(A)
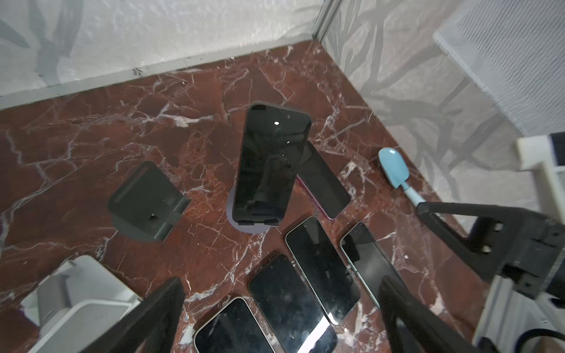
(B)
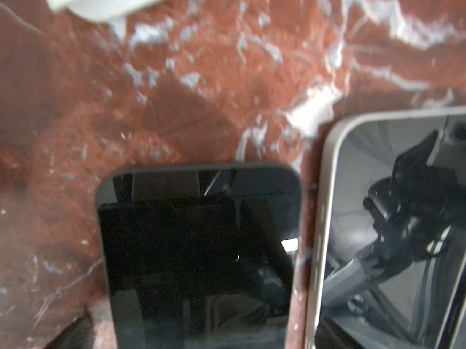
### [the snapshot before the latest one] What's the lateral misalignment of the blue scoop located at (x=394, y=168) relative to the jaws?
256mm right

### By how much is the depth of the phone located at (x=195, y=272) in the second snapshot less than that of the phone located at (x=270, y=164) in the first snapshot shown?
138mm

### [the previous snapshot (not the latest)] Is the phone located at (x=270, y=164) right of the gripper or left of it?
left

